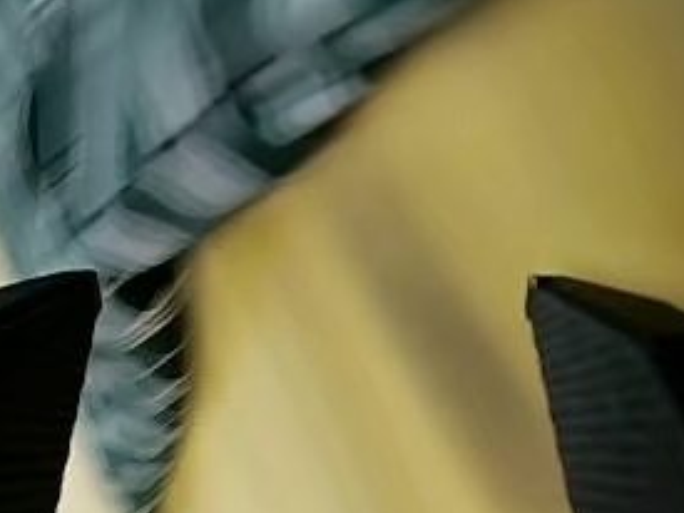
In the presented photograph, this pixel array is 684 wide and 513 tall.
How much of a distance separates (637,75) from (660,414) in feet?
0.151

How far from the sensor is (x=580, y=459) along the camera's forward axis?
92 millimetres

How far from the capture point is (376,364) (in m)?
0.163

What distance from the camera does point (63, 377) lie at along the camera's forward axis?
8.9cm

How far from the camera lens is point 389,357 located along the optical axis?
159 mm

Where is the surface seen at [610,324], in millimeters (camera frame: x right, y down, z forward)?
(28, 7, 81)

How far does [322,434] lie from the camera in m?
0.191

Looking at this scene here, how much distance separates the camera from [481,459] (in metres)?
0.148

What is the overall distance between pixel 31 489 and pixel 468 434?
89mm

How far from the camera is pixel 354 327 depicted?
0.164m

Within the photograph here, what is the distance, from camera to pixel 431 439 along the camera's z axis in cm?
15.8

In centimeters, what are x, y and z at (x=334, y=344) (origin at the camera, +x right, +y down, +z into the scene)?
(-0.2, 2.0, 17.3)

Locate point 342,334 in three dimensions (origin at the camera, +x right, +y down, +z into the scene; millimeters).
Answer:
(0, 17, 169)

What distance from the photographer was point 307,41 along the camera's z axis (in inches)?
4.49
